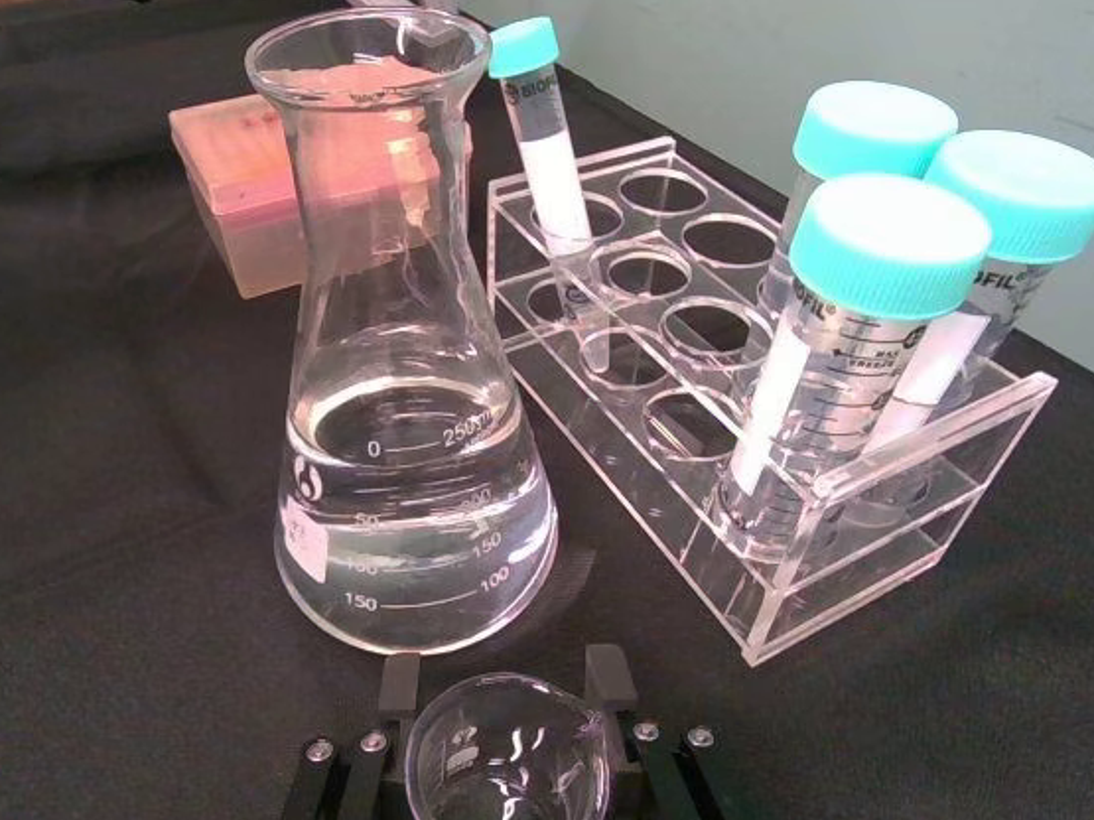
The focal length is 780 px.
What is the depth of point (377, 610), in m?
0.203
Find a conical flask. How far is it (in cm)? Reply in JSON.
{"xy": [407, 432], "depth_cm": 18.0}
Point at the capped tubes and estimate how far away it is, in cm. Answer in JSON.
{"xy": [870, 292], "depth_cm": 14.6}
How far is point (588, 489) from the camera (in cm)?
26.1
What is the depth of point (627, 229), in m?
0.264
